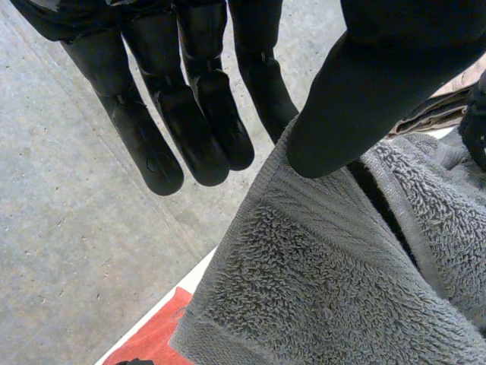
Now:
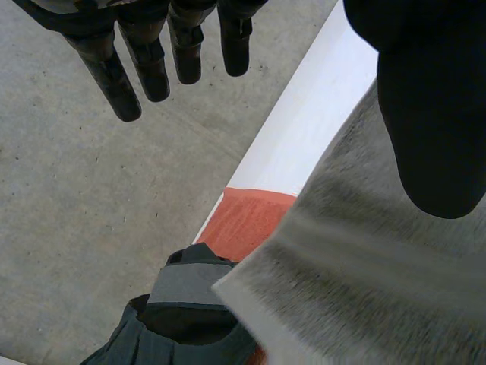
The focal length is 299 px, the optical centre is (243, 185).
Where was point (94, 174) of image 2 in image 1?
[50, 237]
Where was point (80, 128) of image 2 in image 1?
[56, 188]
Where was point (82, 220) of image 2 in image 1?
[14, 283]
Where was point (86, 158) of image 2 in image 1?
[49, 219]
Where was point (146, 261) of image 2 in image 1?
[65, 346]
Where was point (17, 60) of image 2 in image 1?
[25, 111]
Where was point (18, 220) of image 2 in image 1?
out of view
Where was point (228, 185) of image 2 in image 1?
[179, 284]
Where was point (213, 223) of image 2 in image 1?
[155, 323]
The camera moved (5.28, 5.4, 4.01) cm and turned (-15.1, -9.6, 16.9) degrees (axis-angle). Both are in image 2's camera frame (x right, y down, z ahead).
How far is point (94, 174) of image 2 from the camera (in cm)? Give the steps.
In image 1: (50, 237)
Lens distortion: small
Corrected for the turn = (50, 237) rotated by (15.1, 9.6, -16.9) degrees = (128, 199)
Disparity in x = 128 - 94 = 34 px
Pixels from centre = 128 - 243 = -115 px
Depth = (focal length × move right - pixels from centre × move ahead) / disparity = (299 × 5.28 - (-115) × 4.01) / 34 = (1578.72 - (-461.15)) / 34 = 2039.87 / 34 = 60.0 cm
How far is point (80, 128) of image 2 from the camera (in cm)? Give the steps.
In image 1: (56, 188)
Lens distortion: small
Corrected for the turn = (56, 188) rotated by (15.1, 9.6, -16.9) degrees = (115, 156)
Disparity in x = 115 - 80 = 35 px
Pixels from centre = 115 - 243 = -128 px
Depth = (focal length × move right - pixels from centre × move ahead) / disparity = (299 × 5.28 - (-128) × 4.01) / 35 = (1578.72 - (-513.28)) / 35 = 2092 / 35 = 59.8 cm
